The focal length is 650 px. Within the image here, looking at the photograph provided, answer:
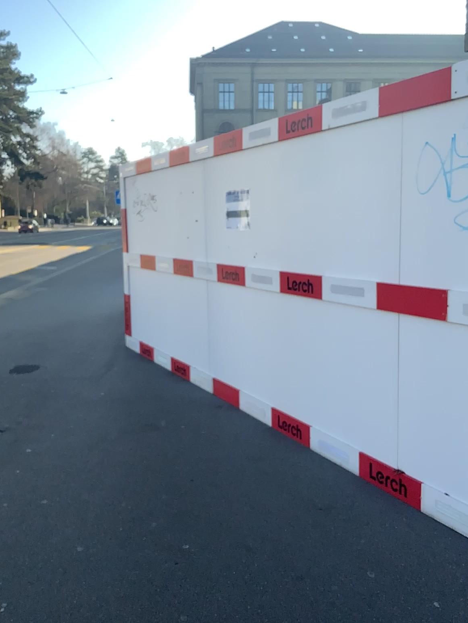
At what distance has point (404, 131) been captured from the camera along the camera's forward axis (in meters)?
3.19

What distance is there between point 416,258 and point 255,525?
1522 millimetres

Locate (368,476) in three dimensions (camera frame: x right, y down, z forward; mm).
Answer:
(745, 919, 3639)

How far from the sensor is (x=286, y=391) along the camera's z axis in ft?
14.6

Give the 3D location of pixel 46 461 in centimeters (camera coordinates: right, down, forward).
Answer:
(-117, 94, 403)

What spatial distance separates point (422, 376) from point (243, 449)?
4.63 ft

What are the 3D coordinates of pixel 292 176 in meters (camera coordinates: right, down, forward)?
(0.38, -0.87, 4.18)

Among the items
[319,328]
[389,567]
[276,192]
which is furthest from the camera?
[276,192]

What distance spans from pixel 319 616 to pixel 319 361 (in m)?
1.83

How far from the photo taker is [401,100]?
124 inches

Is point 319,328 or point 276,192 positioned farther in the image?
point 276,192

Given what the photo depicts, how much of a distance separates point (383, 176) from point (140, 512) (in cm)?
214

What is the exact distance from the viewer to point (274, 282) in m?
4.49

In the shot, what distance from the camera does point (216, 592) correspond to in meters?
2.61

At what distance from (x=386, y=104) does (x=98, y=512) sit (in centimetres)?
253

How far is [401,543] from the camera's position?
296 cm

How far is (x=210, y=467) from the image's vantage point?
12.8 ft

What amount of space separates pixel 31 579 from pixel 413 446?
6.31 feet

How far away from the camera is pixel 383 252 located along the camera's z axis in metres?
3.44

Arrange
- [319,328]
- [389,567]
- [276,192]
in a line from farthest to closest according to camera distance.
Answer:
[276,192] → [319,328] → [389,567]

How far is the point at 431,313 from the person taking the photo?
3.14m
